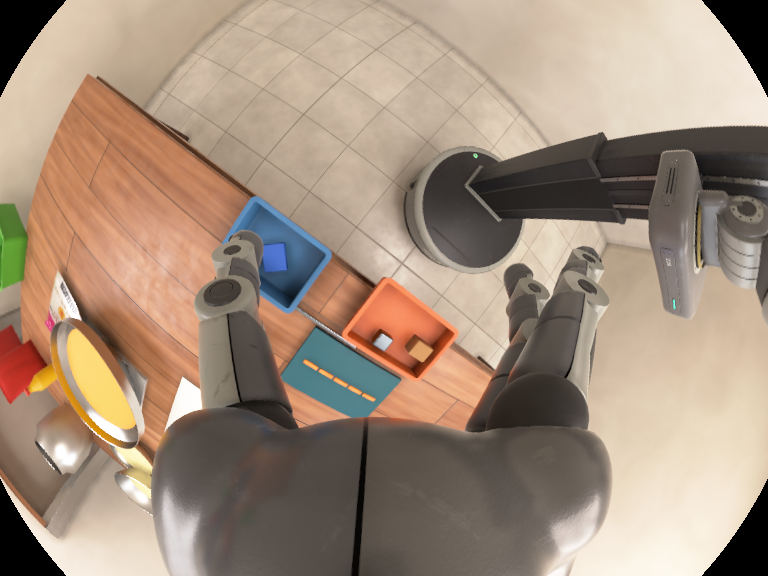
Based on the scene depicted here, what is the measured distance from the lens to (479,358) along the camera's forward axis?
5.060 ft

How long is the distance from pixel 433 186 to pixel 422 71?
812 millimetres

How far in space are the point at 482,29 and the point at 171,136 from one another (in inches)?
60.01

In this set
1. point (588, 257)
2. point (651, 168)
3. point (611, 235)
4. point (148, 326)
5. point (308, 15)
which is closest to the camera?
point (588, 257)

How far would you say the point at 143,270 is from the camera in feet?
1.387

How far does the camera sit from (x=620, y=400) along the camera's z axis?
0.946m

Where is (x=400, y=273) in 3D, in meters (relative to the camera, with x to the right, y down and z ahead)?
(0.086, -0.076, 1.350)

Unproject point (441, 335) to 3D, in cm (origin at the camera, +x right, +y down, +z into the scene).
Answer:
(13.3, 11.0, 58.1)

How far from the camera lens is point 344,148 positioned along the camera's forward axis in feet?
3.775

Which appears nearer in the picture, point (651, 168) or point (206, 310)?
point (206, 310)

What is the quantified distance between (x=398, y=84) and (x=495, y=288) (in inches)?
51.92

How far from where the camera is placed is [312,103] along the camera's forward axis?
41.69 inches

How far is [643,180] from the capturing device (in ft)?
1.053

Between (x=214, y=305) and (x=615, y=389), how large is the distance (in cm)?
182.0

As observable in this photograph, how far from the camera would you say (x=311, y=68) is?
1000 mm

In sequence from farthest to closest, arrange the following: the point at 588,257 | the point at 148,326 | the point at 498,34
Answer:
the point at 498,34 → the point at 148,326 → the point at 588,257

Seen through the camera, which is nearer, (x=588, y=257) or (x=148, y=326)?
(x=588, y=257)

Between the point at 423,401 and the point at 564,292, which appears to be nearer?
the point at 564,292

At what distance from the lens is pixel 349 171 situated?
3.883ft

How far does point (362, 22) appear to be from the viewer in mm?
953

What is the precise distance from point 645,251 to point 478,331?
4.962 feet

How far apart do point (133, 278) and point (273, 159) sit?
920 mm

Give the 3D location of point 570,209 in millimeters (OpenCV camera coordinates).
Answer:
(577, -243, 629)
